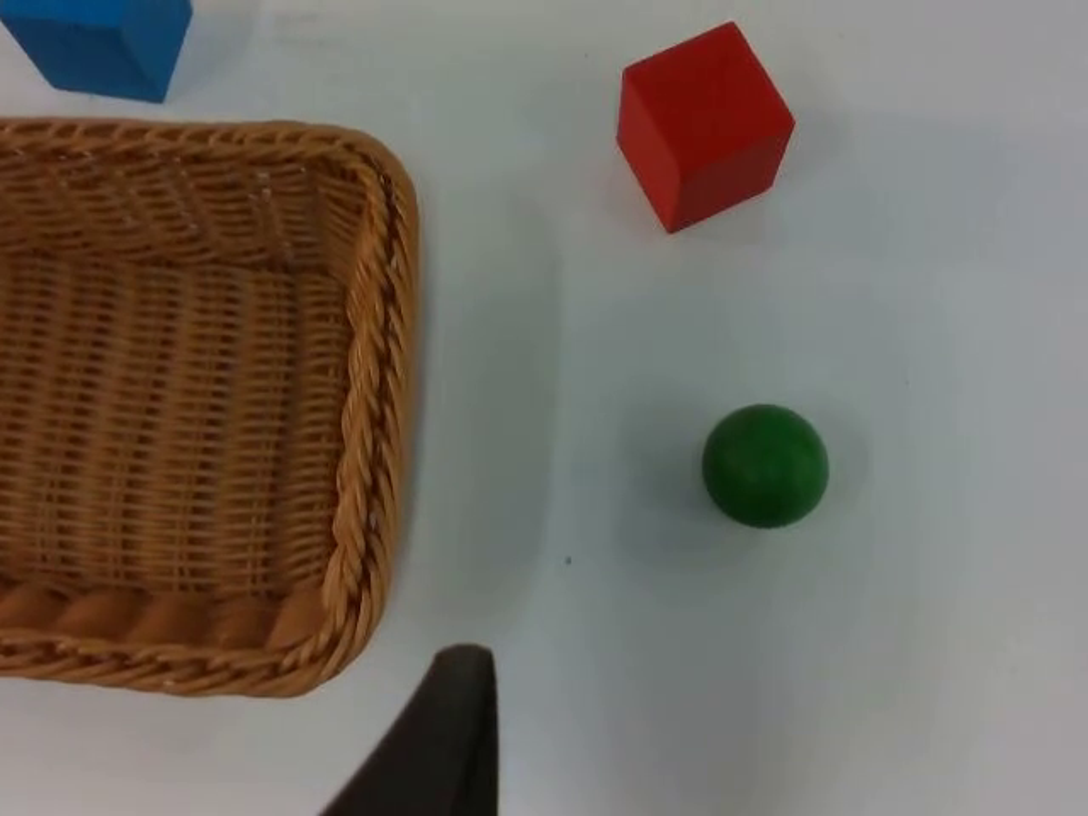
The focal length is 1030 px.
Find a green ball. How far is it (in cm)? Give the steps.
Position in the image: (765, 464)
Edge pixels: (701, 466), (828, 466)
Span in the image = 828 - 701 = 127 px
Actual span ≈ 4.3 cm
Distance from the camera = focal length * actual span / span in the image = 1030 * 4.3 / 127 = 34.9 cm
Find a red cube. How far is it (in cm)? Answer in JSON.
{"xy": [706, 124], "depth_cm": 38.2}
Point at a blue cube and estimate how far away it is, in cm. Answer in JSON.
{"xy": [101, 41], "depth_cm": 41.2}
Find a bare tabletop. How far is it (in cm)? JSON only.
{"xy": [918, 340], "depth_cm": 40.7}
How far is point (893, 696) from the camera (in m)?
0.37
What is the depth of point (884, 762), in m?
0.36
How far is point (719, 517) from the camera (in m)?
0.39
